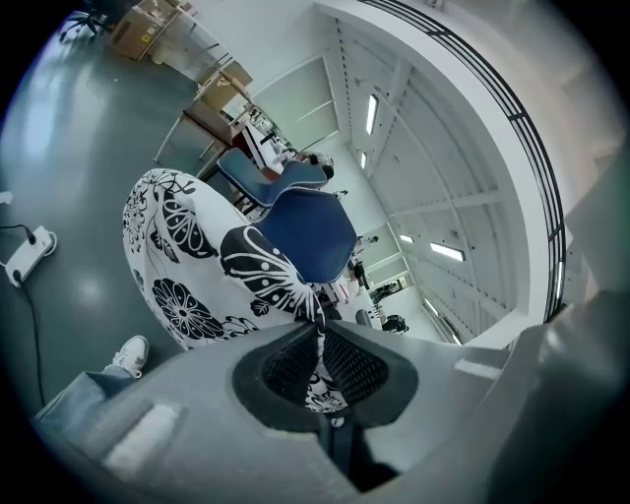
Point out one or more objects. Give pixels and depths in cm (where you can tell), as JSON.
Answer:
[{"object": "cushion", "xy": [188, 267]}, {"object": "blue chair", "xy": [310, 237], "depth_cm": 66.2}]

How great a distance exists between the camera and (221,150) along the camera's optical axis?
2.563ft

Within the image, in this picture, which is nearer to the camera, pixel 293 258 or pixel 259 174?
pixel 293 258

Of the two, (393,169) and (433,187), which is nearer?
(433,187)

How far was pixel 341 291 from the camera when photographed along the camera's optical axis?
1.245 metres

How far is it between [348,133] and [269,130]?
2850 mm

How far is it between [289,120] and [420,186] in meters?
3.787

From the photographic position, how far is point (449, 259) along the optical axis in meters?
2.862

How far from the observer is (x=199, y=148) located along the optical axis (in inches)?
39.69

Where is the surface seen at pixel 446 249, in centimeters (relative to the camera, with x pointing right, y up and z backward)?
(254.0, -0.5, -237.2)

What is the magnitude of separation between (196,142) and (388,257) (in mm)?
5472

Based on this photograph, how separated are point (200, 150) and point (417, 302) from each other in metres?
6.710

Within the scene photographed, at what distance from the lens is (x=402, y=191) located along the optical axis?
3.765 m

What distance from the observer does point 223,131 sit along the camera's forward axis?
2.486ft

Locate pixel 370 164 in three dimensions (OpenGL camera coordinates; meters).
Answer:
(1.859, 2.910, -4.558)

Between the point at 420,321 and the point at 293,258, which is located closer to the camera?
the point at 293,258

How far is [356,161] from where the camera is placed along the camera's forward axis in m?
4.613

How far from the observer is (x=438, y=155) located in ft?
5.475
